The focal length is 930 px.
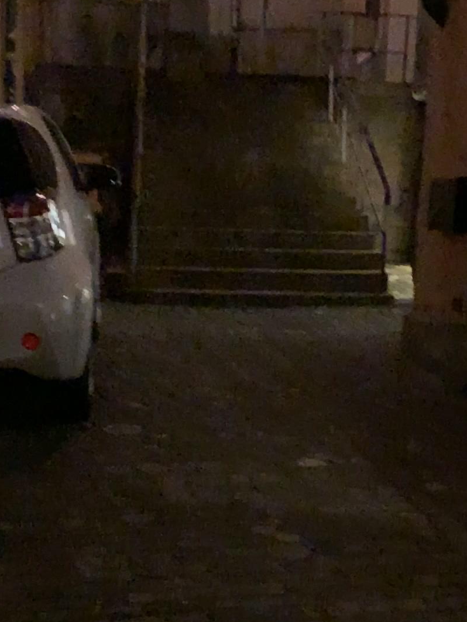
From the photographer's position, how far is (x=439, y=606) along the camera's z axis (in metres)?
2.60

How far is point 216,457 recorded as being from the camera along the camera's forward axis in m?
3.76

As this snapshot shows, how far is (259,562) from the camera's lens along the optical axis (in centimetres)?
285

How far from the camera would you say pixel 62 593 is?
263 centimetres

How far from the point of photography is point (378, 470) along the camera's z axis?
145 inches

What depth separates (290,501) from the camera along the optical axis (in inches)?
132

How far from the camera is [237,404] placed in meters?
4.49

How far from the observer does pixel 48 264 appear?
394 centimetres

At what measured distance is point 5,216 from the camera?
12.9ft
